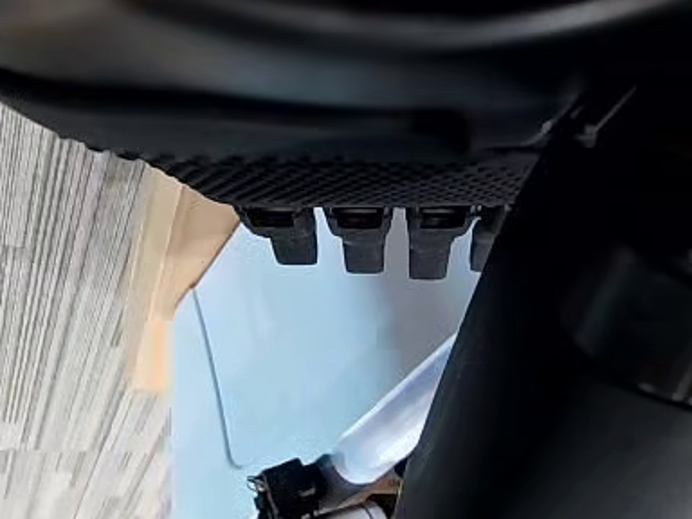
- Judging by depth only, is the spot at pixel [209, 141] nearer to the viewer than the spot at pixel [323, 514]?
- Yes
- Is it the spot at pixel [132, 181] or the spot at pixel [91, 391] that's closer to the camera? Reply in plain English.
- The spot at pixel [132, 181] is the nearer one.
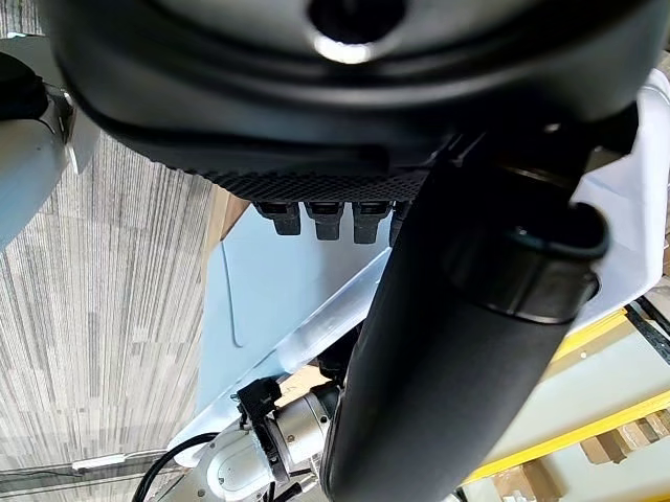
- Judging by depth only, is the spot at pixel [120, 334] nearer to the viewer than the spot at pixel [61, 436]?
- Yes
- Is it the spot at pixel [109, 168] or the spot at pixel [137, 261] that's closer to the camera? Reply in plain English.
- The spot at pixel [109, 168] is the nearer one.
